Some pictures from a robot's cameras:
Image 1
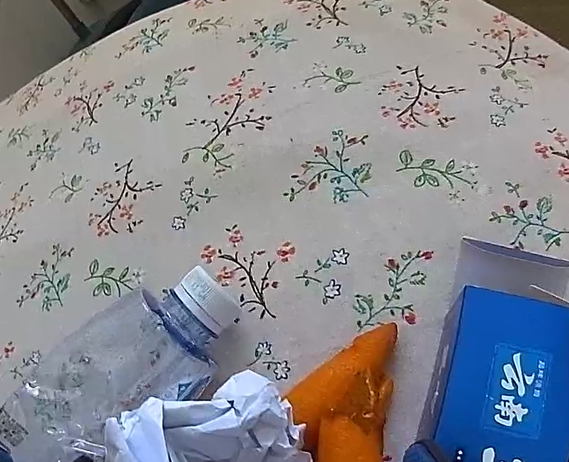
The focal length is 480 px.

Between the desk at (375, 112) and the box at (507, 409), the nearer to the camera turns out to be the box.
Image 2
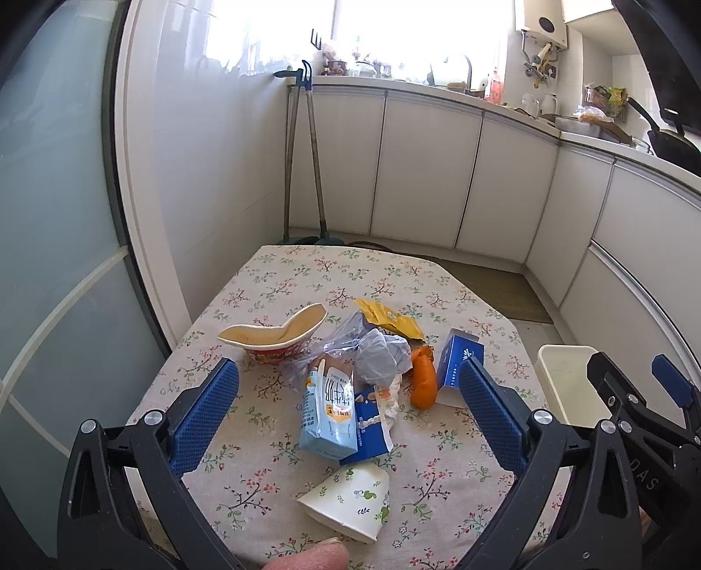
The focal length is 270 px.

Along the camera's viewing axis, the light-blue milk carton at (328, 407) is 10.7 in out.
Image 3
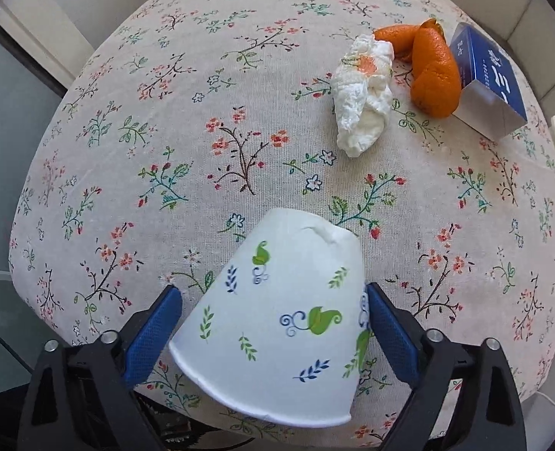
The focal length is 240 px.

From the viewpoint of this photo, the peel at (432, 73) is 4.1 in away.
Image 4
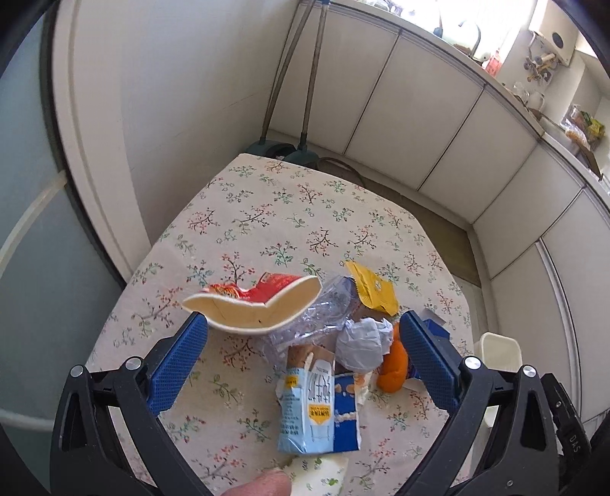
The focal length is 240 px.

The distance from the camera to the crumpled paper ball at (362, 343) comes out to 9.6 in.
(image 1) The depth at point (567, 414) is 5.9 in.
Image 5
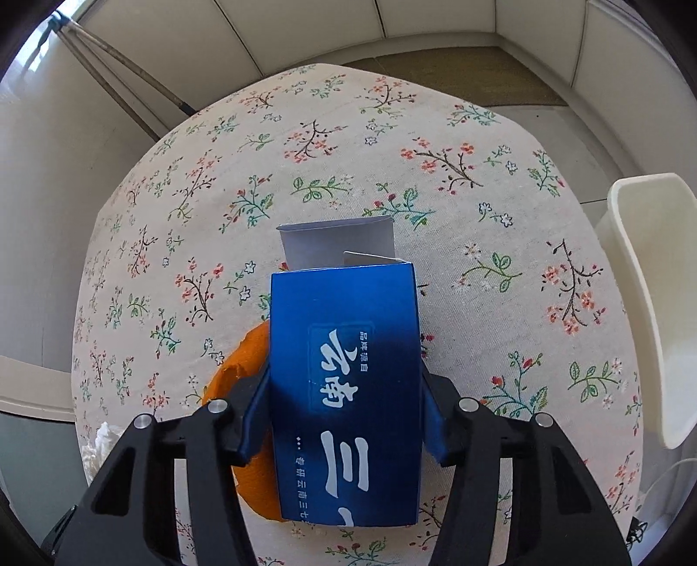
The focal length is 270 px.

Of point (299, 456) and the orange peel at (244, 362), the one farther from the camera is the orange peel at (244, 362).
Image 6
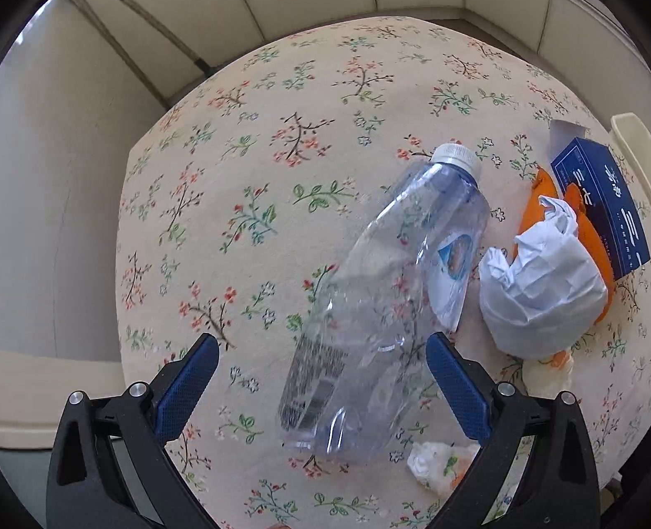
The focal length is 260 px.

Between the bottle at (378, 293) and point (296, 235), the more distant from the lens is point (296, 235).
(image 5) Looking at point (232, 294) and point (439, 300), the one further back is point (232, 294).
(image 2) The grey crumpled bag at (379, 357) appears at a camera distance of 12.9 in.
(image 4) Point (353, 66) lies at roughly 27.7 in from the camera.
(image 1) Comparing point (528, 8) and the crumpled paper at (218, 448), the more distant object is point (528, 8).
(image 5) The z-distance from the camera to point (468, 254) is 5.5 in.
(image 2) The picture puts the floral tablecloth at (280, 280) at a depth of 22.0 in.
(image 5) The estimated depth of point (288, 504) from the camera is 3.2 in.
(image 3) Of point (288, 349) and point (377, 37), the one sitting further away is point (377, 37).
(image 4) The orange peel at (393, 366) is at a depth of 10.9 in.
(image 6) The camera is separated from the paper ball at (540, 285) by 2.6 in.
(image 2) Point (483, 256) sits 47.9 in from the camera.
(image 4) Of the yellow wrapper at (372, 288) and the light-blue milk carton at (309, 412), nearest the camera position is the light-blue milk carton.
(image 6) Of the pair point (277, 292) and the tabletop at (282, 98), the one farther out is the tabletop at (282, 98).
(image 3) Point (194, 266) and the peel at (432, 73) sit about 7.5 in from each other.
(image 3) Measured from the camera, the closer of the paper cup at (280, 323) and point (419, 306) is the paper cup at (280, 323).
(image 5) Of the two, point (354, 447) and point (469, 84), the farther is point (469, 84).
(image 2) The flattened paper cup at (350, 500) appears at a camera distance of 8.0 in.
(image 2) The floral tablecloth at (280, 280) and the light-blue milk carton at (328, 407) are 13.6 in apart.
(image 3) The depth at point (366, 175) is 4.9 in.
